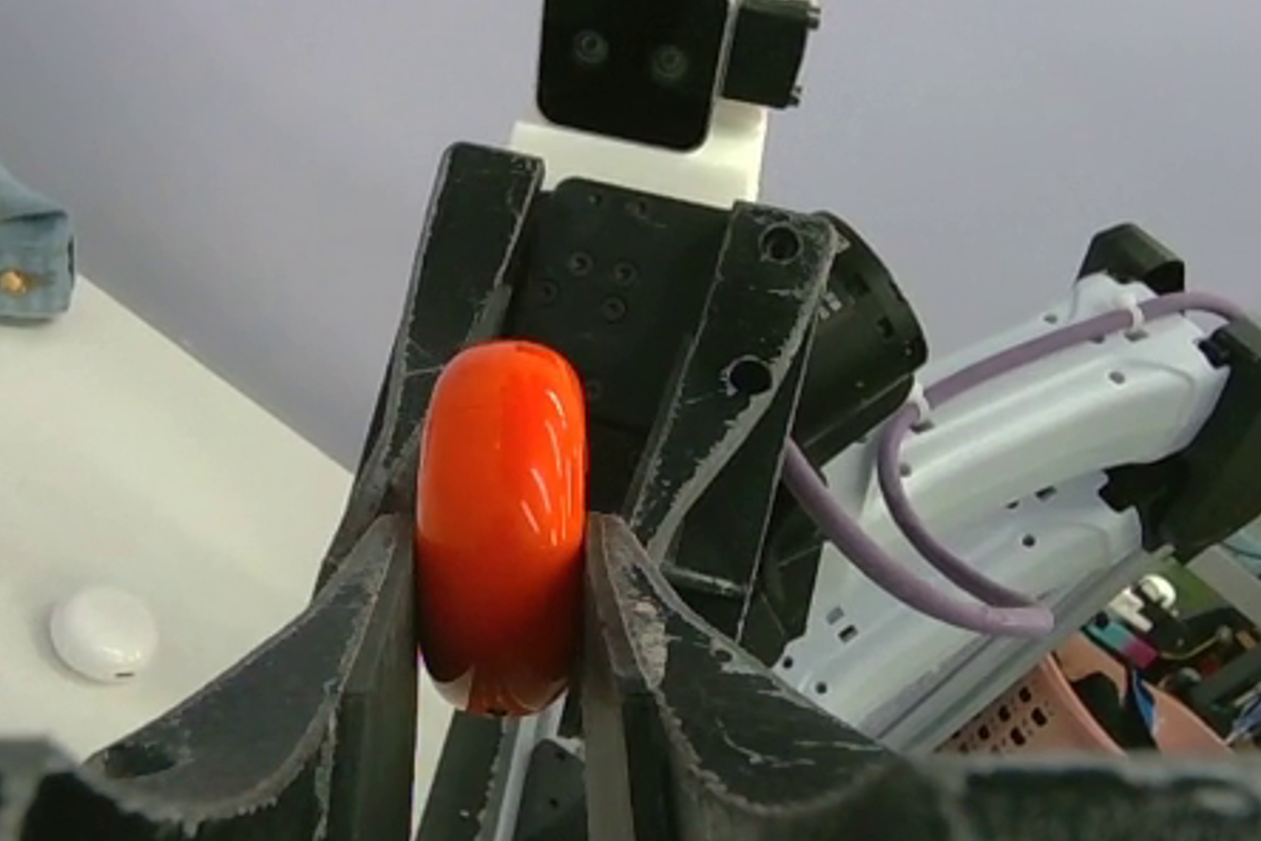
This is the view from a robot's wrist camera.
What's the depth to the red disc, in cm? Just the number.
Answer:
12.6
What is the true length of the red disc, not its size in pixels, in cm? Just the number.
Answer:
4.5
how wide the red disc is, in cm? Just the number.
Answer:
1.9
